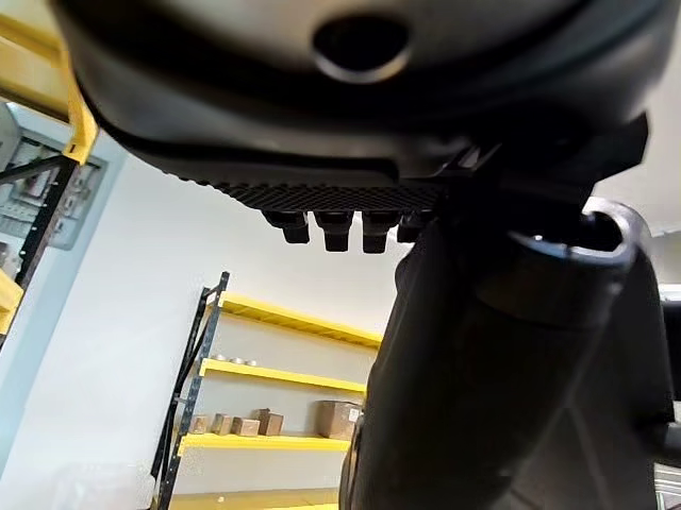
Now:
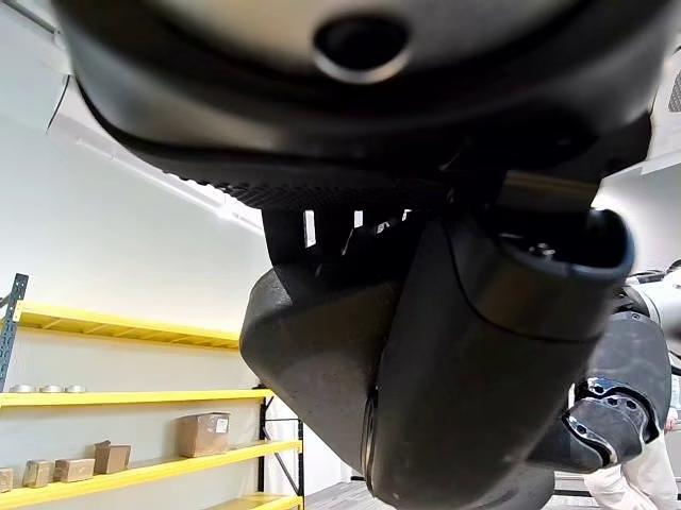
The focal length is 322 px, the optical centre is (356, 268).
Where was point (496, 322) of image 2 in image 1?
on the gripper
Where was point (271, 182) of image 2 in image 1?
on the gripper
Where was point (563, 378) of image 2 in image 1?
on the gripper
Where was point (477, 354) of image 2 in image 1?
on the gripper
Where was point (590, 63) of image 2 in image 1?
on the gripper
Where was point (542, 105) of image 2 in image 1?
on the gripper
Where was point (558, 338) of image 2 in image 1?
on the gripper
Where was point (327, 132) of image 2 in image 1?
on the gripper
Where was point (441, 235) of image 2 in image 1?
on the gripper
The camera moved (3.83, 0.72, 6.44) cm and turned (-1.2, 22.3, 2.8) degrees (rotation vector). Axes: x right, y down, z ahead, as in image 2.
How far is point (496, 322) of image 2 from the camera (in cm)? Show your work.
Match in image 1: it moves with the camera, so can't triangulate
Depth by eye ≈ 5.6 cm
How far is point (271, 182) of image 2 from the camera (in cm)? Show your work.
Match in image 1: it moves with the camera, so can't triangulate
Depth by eye ≈ 6.4 cm
